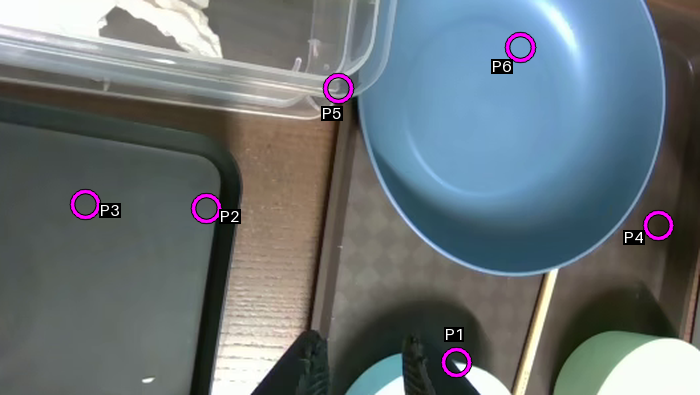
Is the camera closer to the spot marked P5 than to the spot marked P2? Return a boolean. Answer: true
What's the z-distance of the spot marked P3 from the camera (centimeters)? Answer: approximately 22.6 centimetres
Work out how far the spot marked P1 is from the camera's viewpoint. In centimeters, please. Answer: approximately 27.8 centimetres
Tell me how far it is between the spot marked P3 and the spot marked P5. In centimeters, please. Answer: approximately 15.7 centimetres
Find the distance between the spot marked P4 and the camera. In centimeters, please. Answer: approximately 33.5 centimetres
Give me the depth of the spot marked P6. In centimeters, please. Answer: approximately 28.2 centimetres
